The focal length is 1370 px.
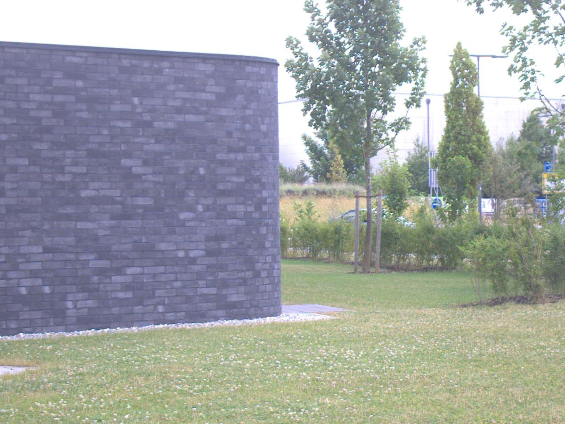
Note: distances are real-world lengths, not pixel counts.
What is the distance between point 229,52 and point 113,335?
11.0 ft

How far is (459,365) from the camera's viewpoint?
1082cm

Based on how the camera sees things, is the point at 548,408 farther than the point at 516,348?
No

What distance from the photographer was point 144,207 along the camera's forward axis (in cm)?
1436

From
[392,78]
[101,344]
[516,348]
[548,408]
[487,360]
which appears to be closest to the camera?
[548,408]

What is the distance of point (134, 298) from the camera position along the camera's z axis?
14.3m

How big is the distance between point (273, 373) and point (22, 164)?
4399 millimetres

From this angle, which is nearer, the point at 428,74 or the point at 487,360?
the point at 487,360

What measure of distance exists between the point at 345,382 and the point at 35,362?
2975mm

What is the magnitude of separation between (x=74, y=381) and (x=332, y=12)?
15.6 meters

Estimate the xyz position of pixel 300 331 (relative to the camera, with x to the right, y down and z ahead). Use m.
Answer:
(0.18, 1.20, 13.84)

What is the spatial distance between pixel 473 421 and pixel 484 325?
5.97 m

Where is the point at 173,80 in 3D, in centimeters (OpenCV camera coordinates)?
(-115, -138, 1456)

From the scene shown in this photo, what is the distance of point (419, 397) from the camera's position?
9247 millimetres

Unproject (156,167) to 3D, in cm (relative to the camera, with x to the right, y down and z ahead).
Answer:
(-133, -47, 1443)

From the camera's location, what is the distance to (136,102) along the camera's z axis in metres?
14.3

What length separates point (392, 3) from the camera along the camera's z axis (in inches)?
952

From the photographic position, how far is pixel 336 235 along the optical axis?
2945 centimetres

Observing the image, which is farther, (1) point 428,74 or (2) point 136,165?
(1) point 428,74

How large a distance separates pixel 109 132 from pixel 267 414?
6187 mm

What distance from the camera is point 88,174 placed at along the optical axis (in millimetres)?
14043

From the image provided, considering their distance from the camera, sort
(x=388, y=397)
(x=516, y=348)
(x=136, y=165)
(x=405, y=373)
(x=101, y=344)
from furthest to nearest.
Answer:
(x=136, y=165)
(x=101, y=344)
(x=516, y=348)
(x=405, y=373)
(x=388, y=397)

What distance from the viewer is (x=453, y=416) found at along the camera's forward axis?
8.38 meters
